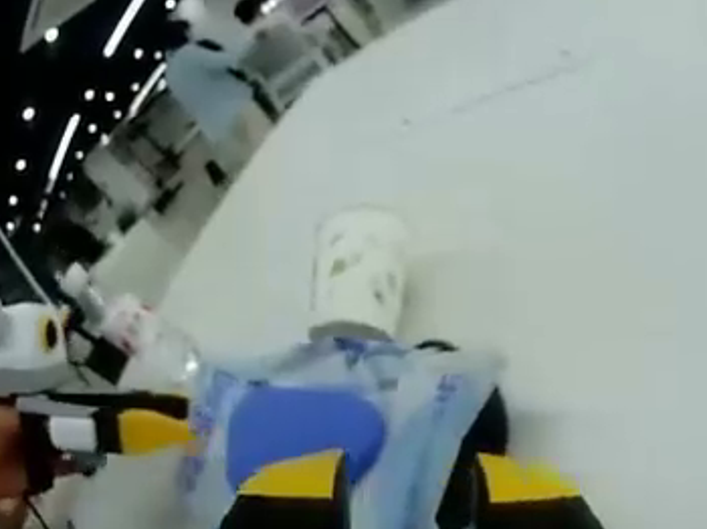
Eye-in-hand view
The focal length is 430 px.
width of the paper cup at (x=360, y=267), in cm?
5.4 centimetres
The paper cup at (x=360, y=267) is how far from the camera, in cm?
25.0 centimetres
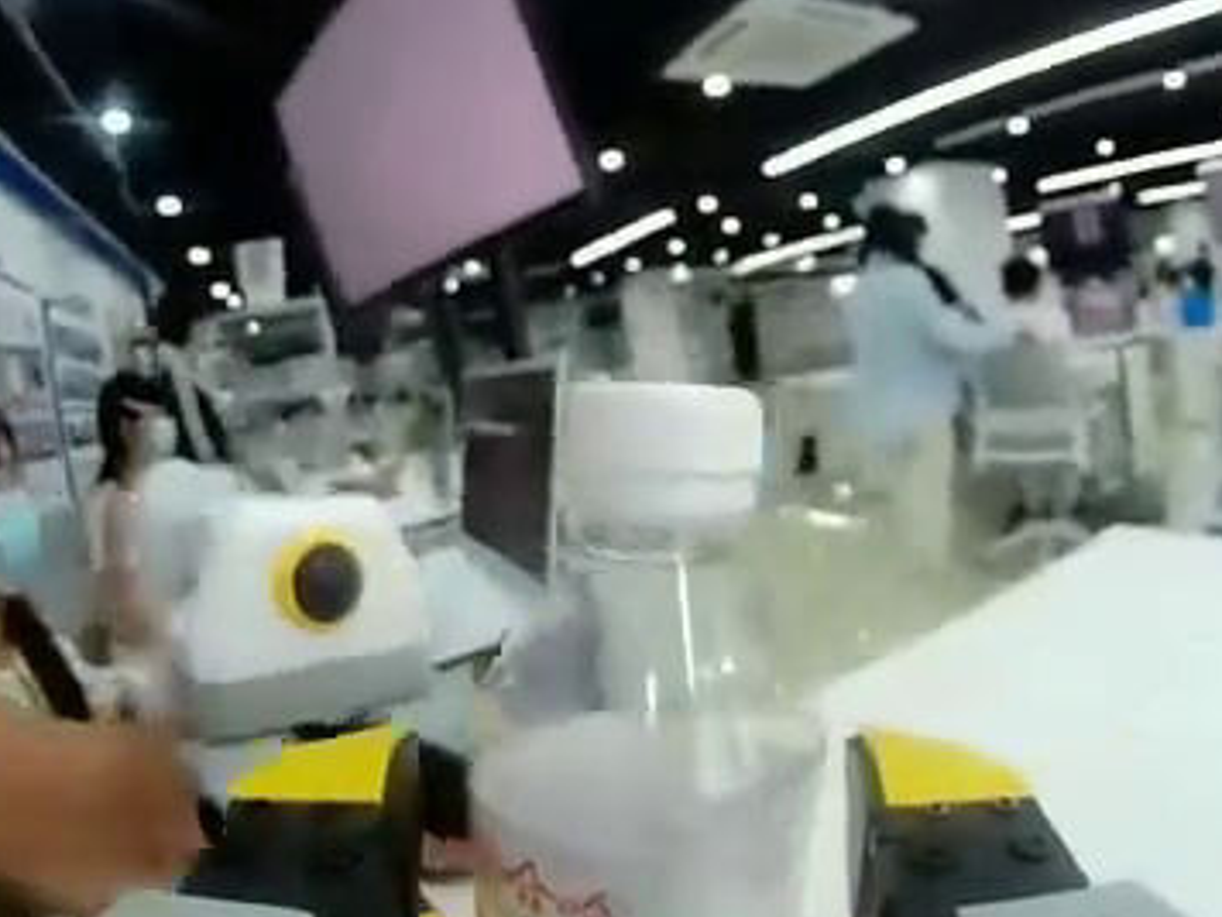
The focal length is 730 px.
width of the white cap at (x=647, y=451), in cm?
1.9 centimetres
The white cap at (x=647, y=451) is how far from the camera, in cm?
10.5 centimetres
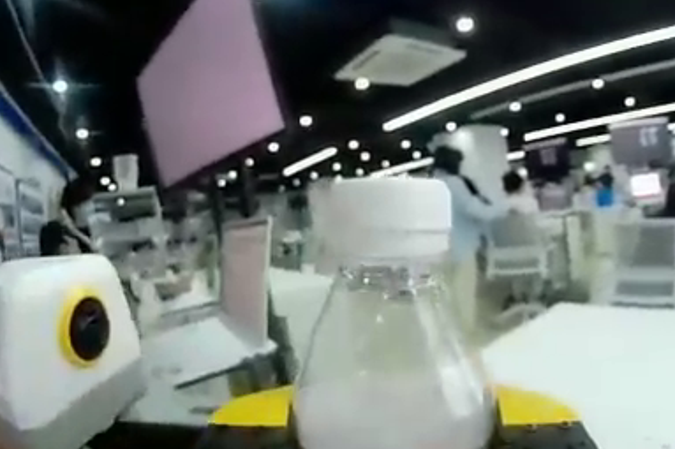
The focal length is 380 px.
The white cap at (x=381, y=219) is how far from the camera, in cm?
8.1 centimetres
